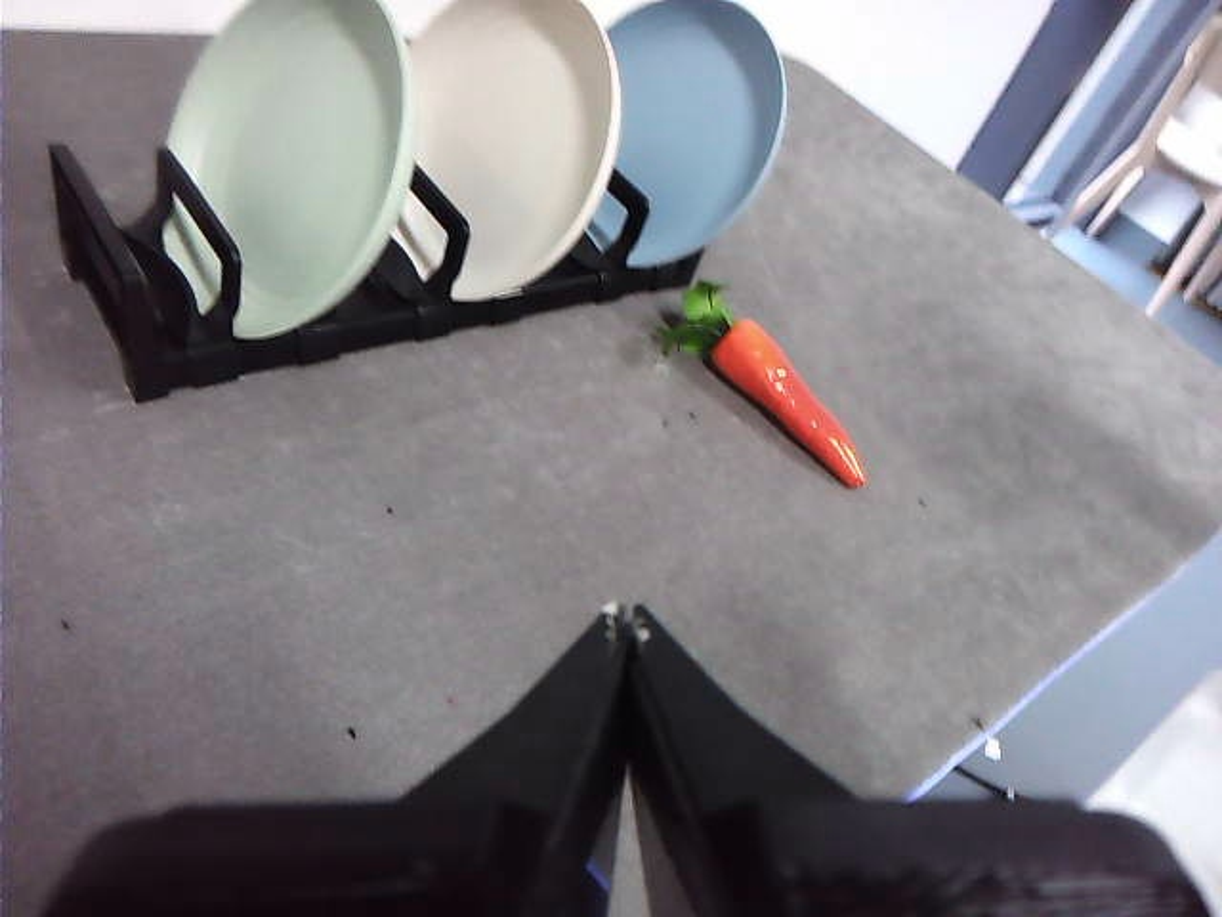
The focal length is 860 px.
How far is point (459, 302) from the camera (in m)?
0.542
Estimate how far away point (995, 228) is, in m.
0.955
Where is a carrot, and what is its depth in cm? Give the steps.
Position in the image: (736, 344)
Edges: (684, 312), (848, 434)
Size in the image = sqrt((848 - 684)**2 + (434 - 312)**2) = 204 px
True size ~ 14.1 cm
Distance from the camera = focal length * true size / size in the image = 860 * 14.1 / 204 = 59.4 cm
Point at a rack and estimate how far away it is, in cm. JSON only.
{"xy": [172, 344], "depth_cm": 45.0}
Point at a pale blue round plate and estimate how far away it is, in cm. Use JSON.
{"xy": [701, 71], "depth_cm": 63.3}
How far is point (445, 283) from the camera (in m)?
0.530
